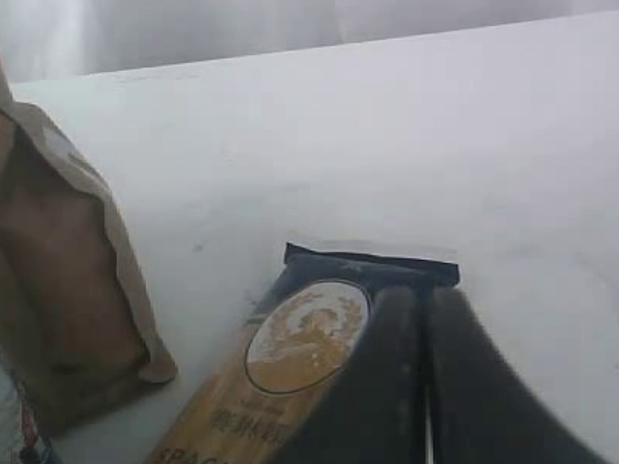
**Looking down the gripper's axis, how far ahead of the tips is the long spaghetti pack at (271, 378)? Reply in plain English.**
The remaining forward travel before the fingers are even with the long spaghetti pack at (271, 378) is 6.8 in.

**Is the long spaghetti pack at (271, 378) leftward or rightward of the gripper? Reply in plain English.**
To bring the tool in line with the long spaghetti pack at (271, 378), nudge it left.

